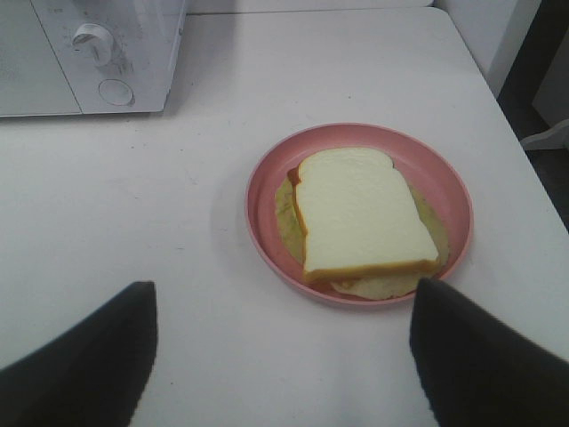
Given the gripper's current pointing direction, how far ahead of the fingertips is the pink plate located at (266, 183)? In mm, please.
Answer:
about 320 millimetres
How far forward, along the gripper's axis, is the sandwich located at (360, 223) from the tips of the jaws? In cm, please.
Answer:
about 23.4 centimetres
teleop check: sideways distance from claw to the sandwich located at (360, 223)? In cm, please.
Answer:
right: 6.8 centimetres
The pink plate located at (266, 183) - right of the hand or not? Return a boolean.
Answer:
false
